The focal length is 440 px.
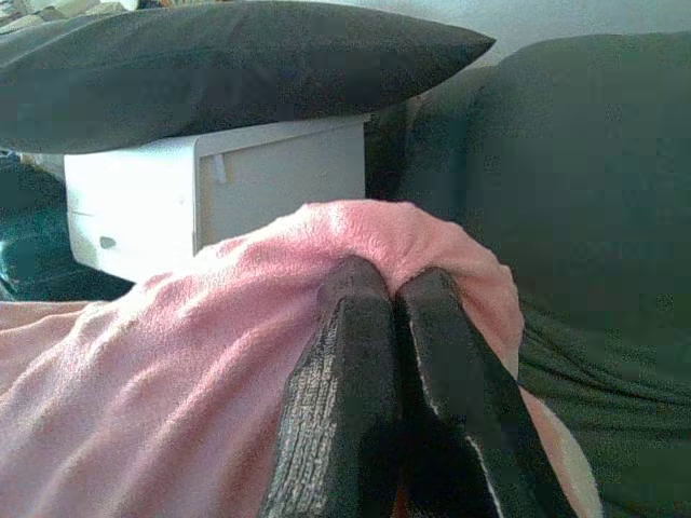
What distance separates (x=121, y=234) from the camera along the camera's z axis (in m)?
0.610

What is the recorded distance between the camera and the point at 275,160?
0.617 m

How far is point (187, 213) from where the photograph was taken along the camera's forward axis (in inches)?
20.35

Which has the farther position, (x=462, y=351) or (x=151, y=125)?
(x=151, y=125)

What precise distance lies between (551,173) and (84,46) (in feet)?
1.890

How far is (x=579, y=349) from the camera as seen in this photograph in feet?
1.903

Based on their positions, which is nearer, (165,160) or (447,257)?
(447,257)

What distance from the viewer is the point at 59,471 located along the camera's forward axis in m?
0.090

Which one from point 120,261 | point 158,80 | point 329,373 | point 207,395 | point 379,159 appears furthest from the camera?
point 379,159

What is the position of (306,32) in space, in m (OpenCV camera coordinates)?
(-0.050, -0.278, 0.550)

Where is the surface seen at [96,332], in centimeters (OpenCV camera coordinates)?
(-6.6, 2.1, 11.6)

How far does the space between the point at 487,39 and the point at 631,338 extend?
0.453m

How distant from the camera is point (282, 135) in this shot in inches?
24.30

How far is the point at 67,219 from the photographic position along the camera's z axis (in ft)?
2.530

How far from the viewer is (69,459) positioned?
9.1 cm

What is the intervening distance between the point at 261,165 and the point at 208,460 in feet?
1.787

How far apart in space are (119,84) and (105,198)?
0.671 ft

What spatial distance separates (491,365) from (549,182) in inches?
23.33

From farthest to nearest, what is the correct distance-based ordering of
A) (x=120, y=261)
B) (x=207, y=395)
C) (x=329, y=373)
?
(x=120, y=261)
(x=207, y=395)
(x=329, y=373)

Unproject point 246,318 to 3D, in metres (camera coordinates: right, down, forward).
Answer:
(-0.023, 0.015, 0.104)

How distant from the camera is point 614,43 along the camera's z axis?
61.3cm

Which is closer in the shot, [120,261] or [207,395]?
[207,395]

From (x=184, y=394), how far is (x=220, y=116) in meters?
0.518
